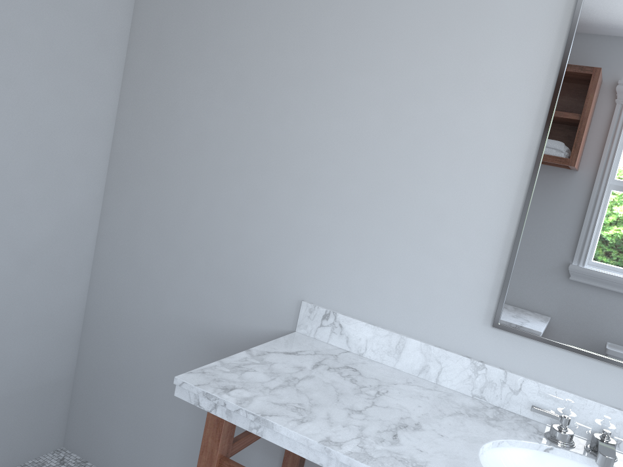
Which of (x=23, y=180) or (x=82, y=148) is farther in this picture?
(x=82, y=148)

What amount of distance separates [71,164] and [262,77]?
822mm

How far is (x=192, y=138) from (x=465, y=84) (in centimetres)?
102

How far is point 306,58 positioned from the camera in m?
1.96

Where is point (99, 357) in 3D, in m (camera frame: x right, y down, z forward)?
(-0.89, 0.52, 2.44)

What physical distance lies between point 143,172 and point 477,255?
1.33 meters

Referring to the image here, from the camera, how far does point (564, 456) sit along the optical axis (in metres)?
1.49

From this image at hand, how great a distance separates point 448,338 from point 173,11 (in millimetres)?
1557

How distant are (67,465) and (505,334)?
1.87 m

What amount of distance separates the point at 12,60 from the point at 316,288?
126cm

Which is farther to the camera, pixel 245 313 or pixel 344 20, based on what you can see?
pixel 245 313

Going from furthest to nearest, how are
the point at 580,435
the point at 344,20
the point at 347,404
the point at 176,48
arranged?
the point at 176,48 > the point at 344,20 > the point at 580,435 > the point at 347,404

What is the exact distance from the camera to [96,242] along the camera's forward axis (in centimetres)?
243

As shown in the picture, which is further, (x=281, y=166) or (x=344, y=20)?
(x=281, y=166)

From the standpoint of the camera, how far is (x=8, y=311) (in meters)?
2.15

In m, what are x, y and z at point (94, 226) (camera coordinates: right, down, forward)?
(-0.89, -0.03, 2.40)

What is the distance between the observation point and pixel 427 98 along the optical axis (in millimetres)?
1773

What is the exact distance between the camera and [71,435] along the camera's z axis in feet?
8.30

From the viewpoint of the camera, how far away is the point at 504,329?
1660 millimetres

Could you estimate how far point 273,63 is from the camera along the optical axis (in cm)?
202

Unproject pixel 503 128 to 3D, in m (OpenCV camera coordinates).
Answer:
(0.55, -0.30, 1.67)

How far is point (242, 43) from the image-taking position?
207cm

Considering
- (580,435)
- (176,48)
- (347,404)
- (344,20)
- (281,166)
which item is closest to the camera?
(347,404)
